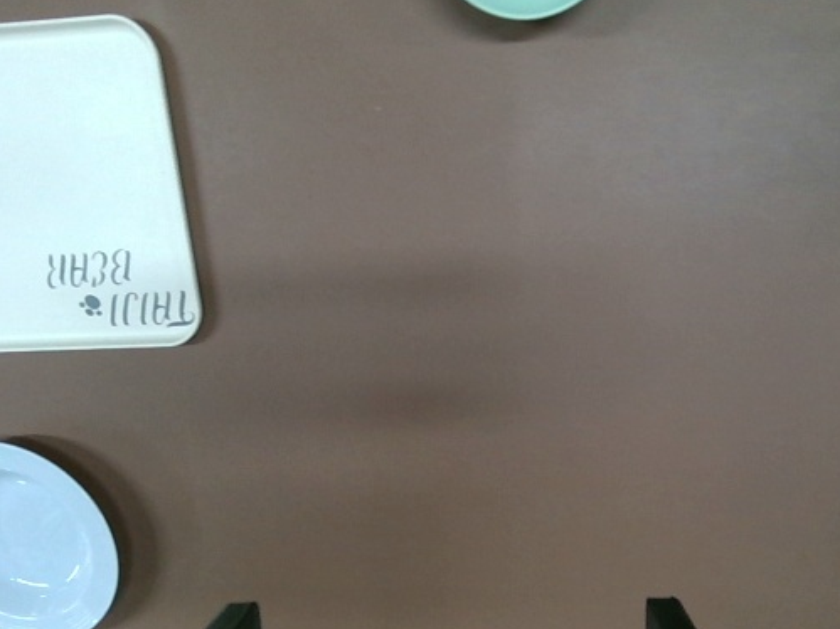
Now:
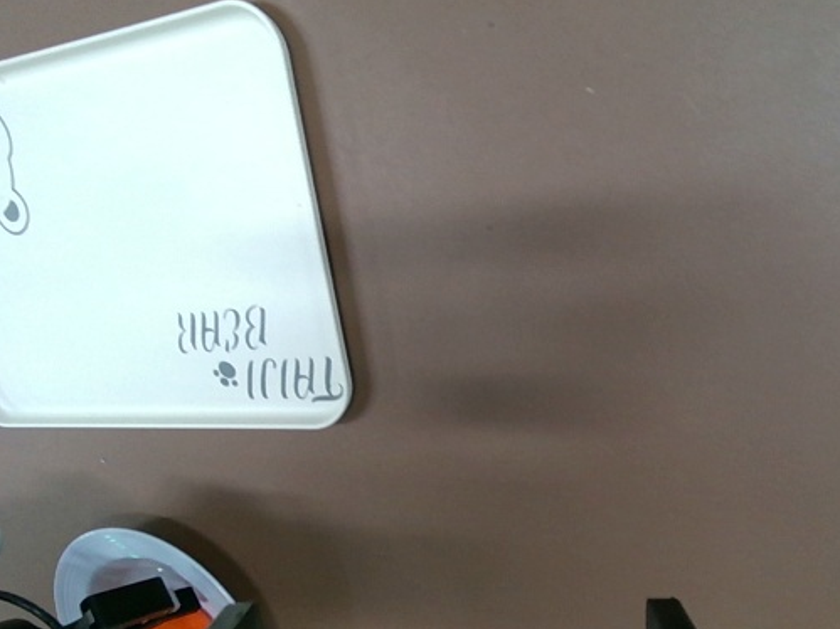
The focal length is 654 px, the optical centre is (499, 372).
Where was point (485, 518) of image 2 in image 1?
[305, 414]
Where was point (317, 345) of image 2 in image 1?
[174, 282]
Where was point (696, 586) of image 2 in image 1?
[454, 453]
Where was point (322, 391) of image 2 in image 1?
[176, 318]
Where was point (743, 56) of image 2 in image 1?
[471, 96]
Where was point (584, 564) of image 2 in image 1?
[378, 444]
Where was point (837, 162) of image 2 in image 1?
[527, 165]
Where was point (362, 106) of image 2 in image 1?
[217, 104]
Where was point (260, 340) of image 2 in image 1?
[124, 277]
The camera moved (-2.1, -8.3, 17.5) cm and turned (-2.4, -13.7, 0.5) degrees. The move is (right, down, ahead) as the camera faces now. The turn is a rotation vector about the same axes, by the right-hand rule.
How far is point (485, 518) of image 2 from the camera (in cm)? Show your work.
Same point in image 1: (305, 414)
Lens distortion: small
Without the rotation = (305, 414) rotated by (2.4, 13.7, -0.5) degrees = (467, 386)
Shift in y = 386 - 518 = -132 px
Pixels from centre = 386 - 372 = 14 px
Depth = (focal length * move down - pixels from centre * move ahead) / shift = (654 * (-8.3) - 14 * 17.5) / (-132) = (-5428.2 - 245) / (-132) = -5673.2 / (-132) = 43.0 cm
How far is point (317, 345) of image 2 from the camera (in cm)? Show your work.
Same point in image 1: (174, 282)
Lens distortion: small
Without the rotation = (174, 282) rotated by (2.4, 13.7, -0.5) degrees = (349, 264)
Shift in y = 264 - 345 = -81 px
Pixels from centre = 264 - 372 = -108 px
Depth = (focal length * move down - pixels from centre * move ahead) / shift = (654 * (-8.3) - (-108) * 17.5) / (-81) = (-5428.2 - (-1890)) / (-81) = -3538.2 / (-81) = 43.7 cm
